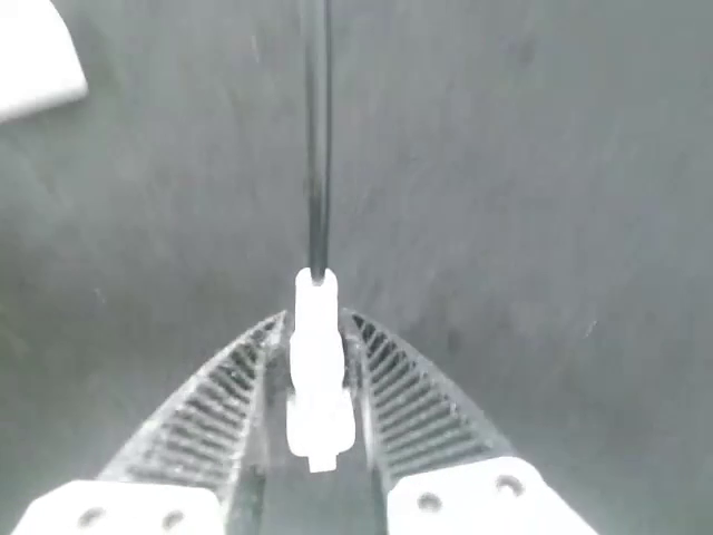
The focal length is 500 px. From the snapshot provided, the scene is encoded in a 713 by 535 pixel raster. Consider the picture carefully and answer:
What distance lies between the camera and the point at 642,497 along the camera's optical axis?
19.4cm

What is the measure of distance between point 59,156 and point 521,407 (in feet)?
0.646

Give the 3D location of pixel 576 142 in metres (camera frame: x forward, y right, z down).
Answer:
(0.213, 0.095, -0.049)

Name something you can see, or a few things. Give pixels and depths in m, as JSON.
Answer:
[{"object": "small white plug", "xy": [314, 368], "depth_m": 0.116}]

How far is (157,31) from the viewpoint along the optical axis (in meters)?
0.199

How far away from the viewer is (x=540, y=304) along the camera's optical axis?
201 mm

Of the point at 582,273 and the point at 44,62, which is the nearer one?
the point at 44,62

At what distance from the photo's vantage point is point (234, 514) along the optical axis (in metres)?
0.077

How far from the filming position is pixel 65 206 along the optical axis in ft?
0.607

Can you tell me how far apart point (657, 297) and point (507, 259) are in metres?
0.065

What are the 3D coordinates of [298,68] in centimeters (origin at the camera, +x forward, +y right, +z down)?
(20.3, -2.1, -7.7)

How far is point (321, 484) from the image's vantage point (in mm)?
181

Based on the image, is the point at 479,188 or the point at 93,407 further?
the point at 479,188

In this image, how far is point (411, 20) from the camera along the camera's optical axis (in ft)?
0.694

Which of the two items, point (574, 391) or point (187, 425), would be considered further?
point (574, 391)

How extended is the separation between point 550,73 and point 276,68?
115 millimetres

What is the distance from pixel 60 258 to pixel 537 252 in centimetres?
18.0

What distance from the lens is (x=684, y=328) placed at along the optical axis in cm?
20.7
